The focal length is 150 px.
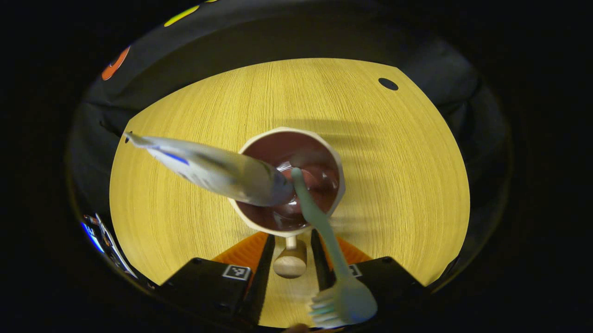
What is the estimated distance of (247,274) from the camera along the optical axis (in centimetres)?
6.5
